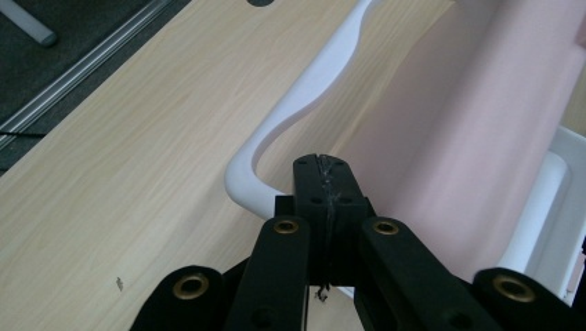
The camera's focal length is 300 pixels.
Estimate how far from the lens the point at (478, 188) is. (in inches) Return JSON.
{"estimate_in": 5.0}
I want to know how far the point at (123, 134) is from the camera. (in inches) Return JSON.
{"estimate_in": 15.7}
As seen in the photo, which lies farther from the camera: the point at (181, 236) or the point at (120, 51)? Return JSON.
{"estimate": "point at (120, 51)"}
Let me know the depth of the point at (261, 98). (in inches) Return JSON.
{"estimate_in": 16.4}
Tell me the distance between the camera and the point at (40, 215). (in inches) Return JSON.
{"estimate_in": 14.2}
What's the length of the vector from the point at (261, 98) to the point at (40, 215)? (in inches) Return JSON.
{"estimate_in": 12.2}
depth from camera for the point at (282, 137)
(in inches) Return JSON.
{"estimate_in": 15.6}
